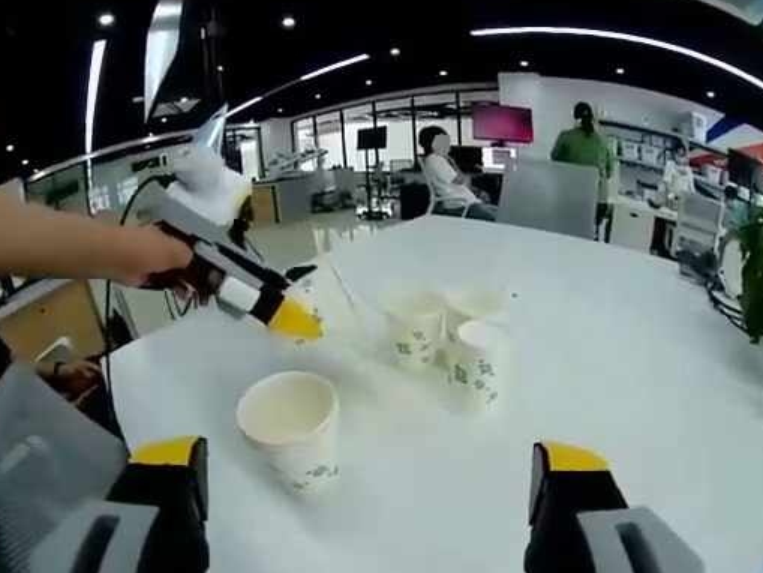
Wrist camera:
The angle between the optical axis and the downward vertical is 67 degrees.
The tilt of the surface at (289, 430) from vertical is 80 degrees.
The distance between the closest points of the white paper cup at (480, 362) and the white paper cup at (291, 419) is 0.122 m.
